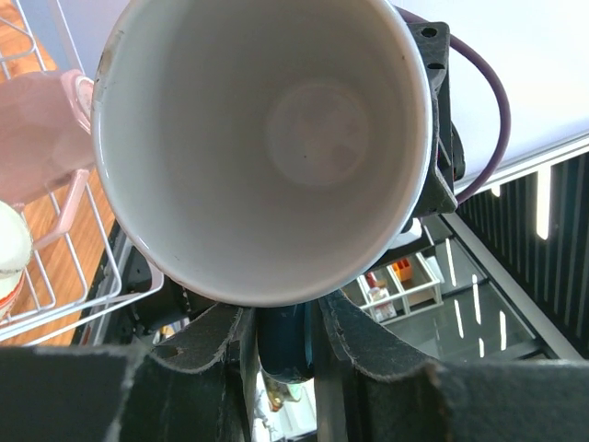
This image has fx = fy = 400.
> What distance separates pixel (214, 247) from the camera? Give it in inches. Number only.
4.3
> Estimate the distance from the camera to pixel (169, 23). Give it in inches. Number only.
3.8
> What's the distance from my viewpoint to pixel (560, 319)? Give it in inches. Number only.
147.0
> Compute the depth of pixel (126, 331) in camera coordinates. Give it in inches. Number only.
18.0
> What is the distance between the camera and pixel (464, 238)? Give it in inches. Number only.
178.1
> Which is closer to where the photo was taken from, pixel (178, 198) or pixel (417, 320)?
pixel (178, 198)
